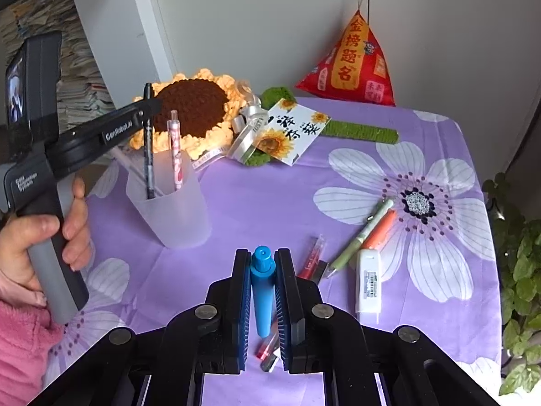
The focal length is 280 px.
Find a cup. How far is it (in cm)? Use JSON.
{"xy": [176, 217], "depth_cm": 27.3}
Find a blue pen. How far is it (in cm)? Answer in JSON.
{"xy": [262, 262], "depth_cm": 10.9}
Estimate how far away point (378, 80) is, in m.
0.472
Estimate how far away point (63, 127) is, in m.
1.175
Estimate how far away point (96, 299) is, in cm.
27.5
